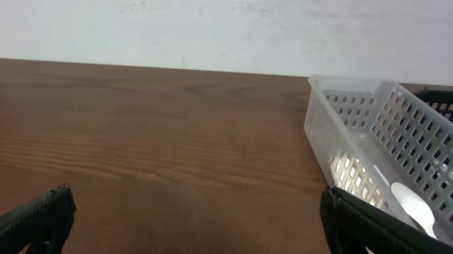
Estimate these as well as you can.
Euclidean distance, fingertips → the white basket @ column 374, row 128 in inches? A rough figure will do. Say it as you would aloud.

Sixteen inches.

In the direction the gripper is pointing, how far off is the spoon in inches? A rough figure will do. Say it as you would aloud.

Six inches.

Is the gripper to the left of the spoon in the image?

Yes.

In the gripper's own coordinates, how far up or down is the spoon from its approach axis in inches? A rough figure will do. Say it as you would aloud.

Down six inches.

